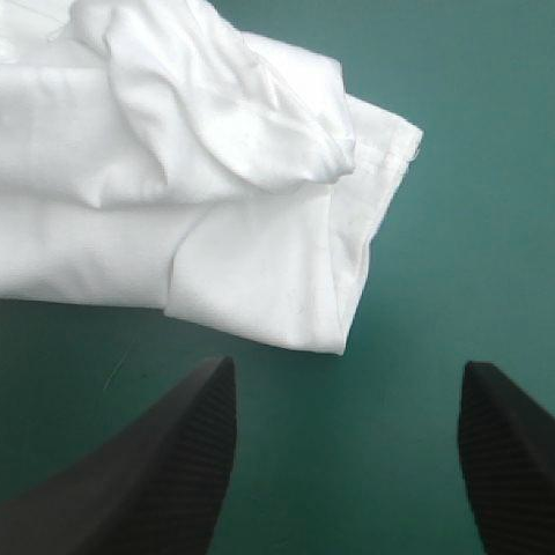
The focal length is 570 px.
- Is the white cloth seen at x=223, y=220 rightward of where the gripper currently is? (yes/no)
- No.
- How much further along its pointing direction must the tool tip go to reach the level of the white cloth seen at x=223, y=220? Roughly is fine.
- 5 in.
